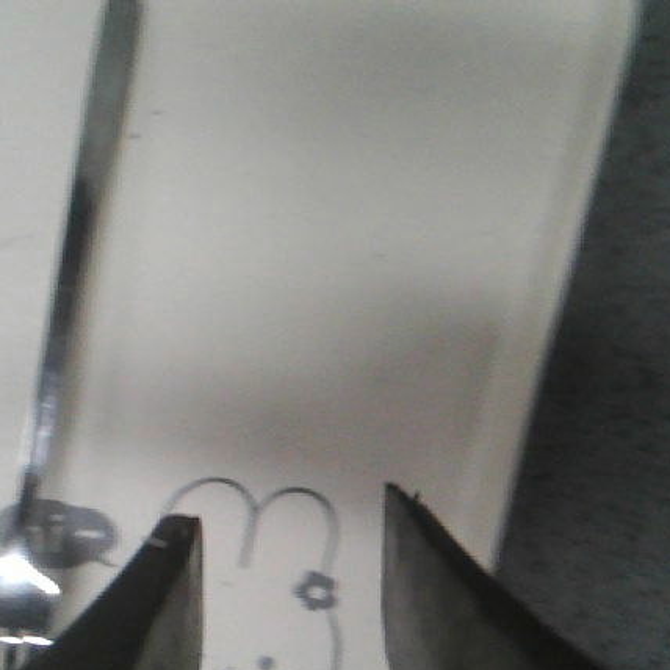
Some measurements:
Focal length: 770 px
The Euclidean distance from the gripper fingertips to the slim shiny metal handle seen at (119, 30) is 142 millimetres.
